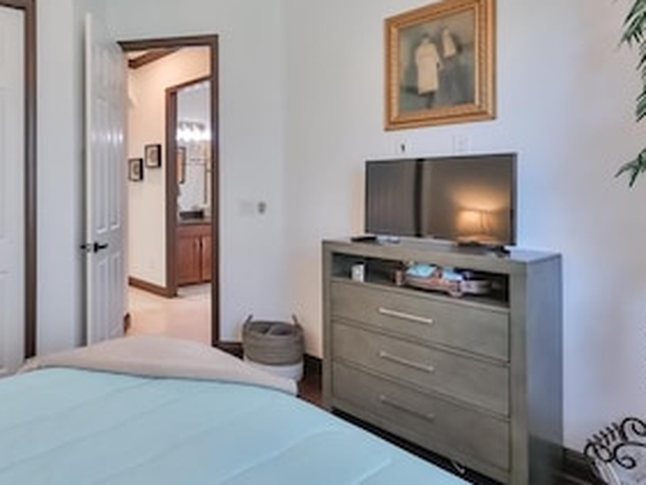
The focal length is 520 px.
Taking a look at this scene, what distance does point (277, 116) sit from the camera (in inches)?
135

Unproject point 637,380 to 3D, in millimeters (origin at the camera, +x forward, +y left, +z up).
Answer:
(2474, -1077, -482)

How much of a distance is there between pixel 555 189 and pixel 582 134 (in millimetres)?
242

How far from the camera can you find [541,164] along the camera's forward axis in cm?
258

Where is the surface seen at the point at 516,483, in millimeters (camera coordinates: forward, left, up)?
(2342, -628, -864)

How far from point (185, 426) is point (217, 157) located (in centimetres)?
237

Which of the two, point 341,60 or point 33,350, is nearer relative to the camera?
point 33,350

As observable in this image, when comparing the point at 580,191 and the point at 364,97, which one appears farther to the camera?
the point at 364,97

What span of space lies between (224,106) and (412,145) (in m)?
1.28

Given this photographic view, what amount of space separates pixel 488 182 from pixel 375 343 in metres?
0.87

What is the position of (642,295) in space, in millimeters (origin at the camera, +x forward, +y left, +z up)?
(2430, -1093, -164)

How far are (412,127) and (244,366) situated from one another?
173cm

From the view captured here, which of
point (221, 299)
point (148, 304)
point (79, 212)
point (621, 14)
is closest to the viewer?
point (621, 14)

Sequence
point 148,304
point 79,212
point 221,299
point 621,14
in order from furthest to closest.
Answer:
point 148,304 → point 221,299 → point 79,212 → point 621,14

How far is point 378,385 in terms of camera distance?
268cm

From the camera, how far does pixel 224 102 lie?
343 centimetres

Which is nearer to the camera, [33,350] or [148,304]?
[33,350]

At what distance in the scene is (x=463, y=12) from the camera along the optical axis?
2687 millimetres

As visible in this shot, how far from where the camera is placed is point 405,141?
295 centimetres

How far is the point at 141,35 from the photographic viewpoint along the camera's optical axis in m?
3.25

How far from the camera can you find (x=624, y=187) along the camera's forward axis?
241 cm

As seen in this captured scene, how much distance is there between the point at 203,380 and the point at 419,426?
50.0 inches

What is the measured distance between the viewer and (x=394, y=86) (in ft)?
9.66
